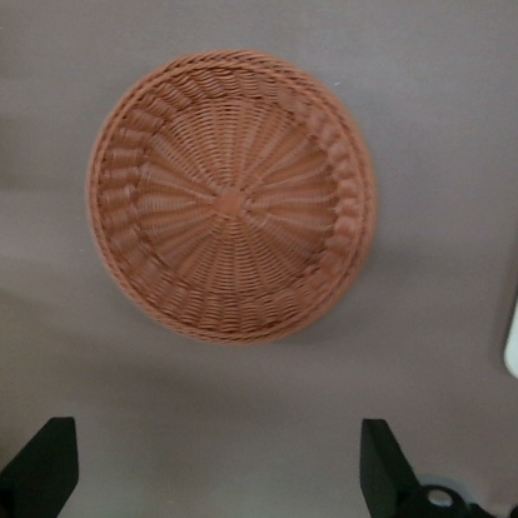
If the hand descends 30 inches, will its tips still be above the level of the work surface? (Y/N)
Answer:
N
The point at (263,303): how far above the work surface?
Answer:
0.9 inches
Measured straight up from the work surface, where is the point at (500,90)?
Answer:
0.0 inches
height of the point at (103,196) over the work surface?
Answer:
1.8 inches
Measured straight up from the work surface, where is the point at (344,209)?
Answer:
1.2 inches
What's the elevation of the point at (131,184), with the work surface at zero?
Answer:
0.7 inches
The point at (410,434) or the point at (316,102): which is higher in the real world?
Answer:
the point at (316,102)
